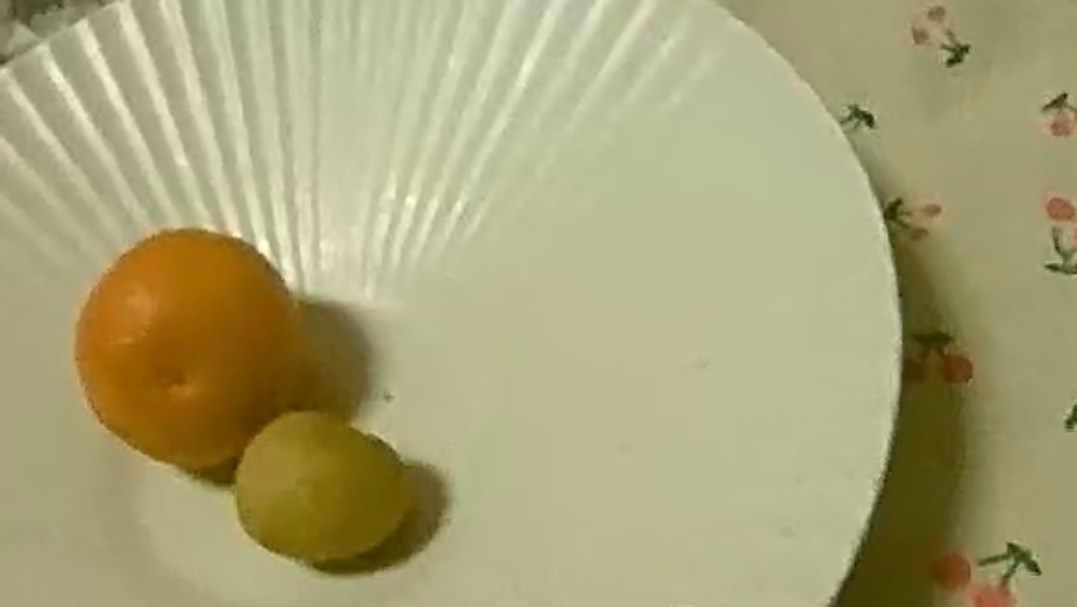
If a hand at the photo's centre reaches for the small tan fruit at (x=322, y=490), does it go left or right?
Answer: left
Pushing it toward the image centre, which direction does the small tan fruit at (x=322, y=490) go: right or left?
Answer: right
